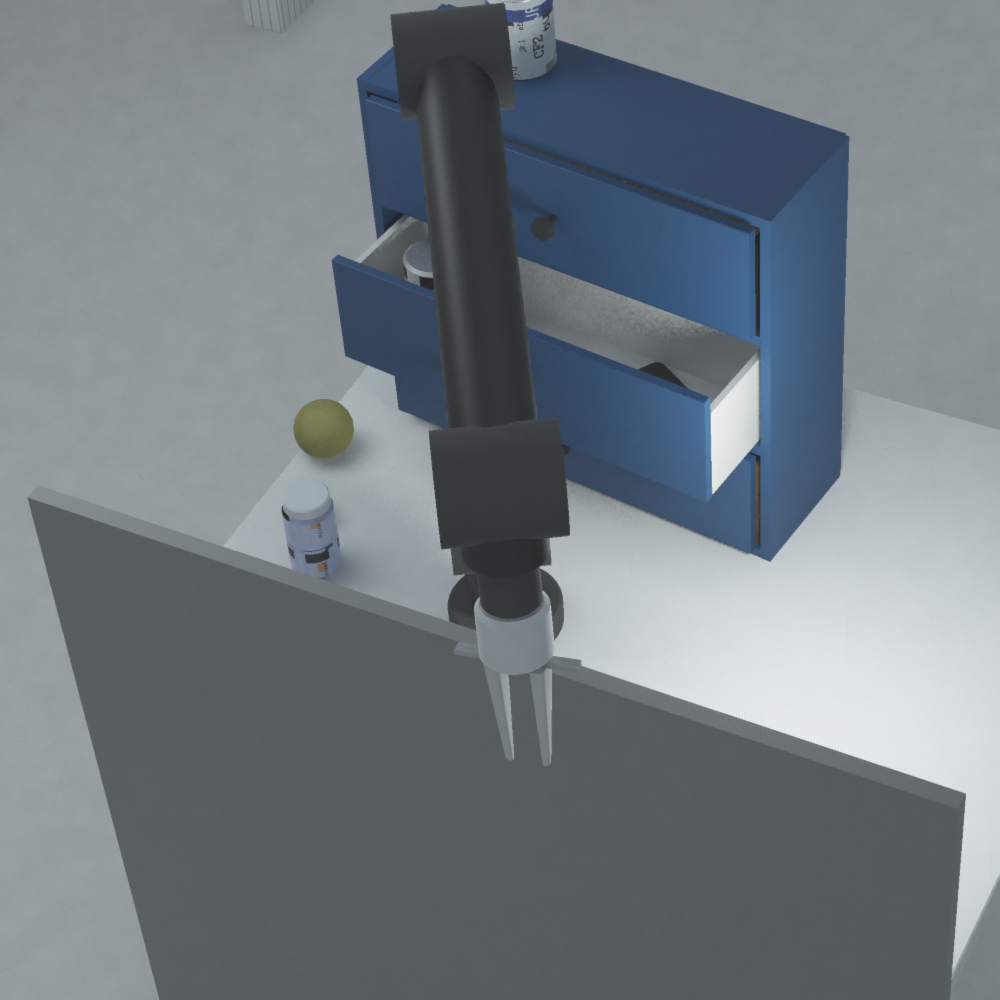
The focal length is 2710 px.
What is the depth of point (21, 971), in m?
3.538
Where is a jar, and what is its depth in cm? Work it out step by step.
Location: (311, 528)
Edges: (285, 533), (336, 525)
Span in the image = √((336 - 285)² + (533 - 525)²) = 52 px
Real span ≈ 6.0 cm
Depth = focal length × real span / span in the image = 2710 × 6.0 / 52 = 312.7 cm
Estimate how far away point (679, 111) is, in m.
2.934
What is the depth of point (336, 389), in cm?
432.4
